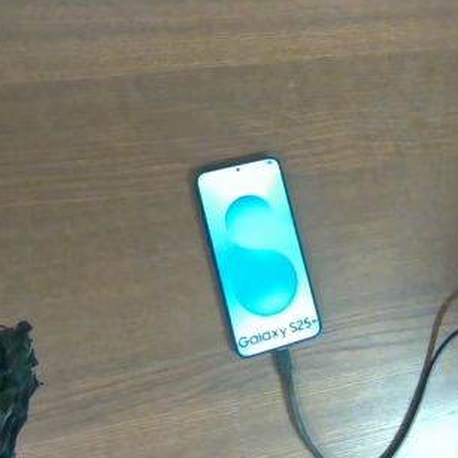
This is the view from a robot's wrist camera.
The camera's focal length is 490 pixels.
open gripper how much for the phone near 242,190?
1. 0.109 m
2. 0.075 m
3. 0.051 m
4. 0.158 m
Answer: 2
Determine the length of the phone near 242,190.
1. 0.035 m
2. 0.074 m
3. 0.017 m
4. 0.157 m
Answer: 4
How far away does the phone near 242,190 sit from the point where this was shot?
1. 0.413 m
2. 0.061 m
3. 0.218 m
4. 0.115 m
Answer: 1
